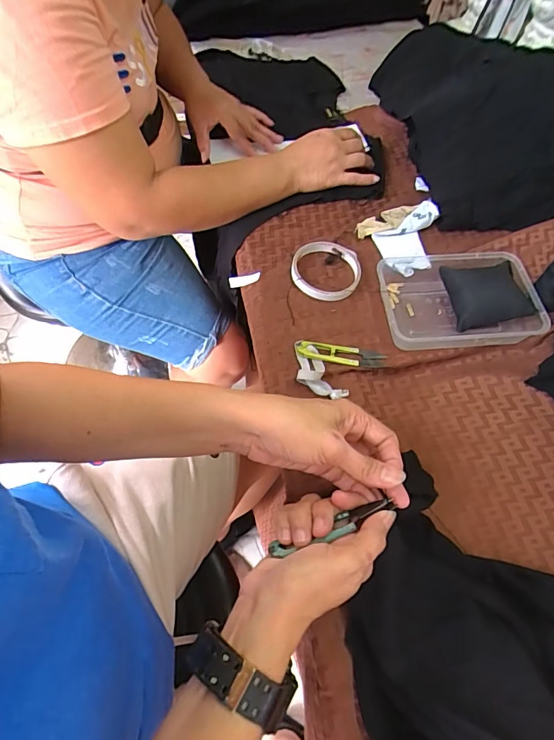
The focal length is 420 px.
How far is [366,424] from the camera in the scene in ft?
1.118

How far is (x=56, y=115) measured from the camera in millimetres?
403

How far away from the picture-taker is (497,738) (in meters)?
0.305

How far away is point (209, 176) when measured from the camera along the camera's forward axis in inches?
20.77

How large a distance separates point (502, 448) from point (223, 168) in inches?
18.37

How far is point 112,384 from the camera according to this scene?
336 mm

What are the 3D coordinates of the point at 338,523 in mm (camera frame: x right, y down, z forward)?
(48, 120, 333)

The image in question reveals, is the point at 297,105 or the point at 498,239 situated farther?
the point at 297,105

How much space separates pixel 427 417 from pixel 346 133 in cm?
41.4

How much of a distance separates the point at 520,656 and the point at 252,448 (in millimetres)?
260

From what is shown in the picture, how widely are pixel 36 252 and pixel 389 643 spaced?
67.4 centimetres

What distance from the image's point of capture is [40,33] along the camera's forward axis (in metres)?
0.375

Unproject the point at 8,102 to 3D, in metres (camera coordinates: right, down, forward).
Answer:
(-0.250, -0.250, 0.395)

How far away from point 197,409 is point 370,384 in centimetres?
22.3

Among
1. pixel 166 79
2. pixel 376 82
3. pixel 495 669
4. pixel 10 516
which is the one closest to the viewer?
pixel 10 516

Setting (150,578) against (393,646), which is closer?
(393,646)

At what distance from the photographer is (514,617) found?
34.4 cm

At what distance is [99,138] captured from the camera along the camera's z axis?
0.430 m

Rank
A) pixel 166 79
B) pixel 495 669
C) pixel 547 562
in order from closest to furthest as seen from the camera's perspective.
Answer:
pixel 495 669
pixel 547 562
pixel 166 79

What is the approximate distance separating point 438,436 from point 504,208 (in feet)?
1.091

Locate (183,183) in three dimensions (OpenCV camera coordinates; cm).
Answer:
(-11.3, -22.4, 51.0)

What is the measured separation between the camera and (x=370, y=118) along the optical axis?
717 millimetres

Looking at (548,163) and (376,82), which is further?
(376,82)
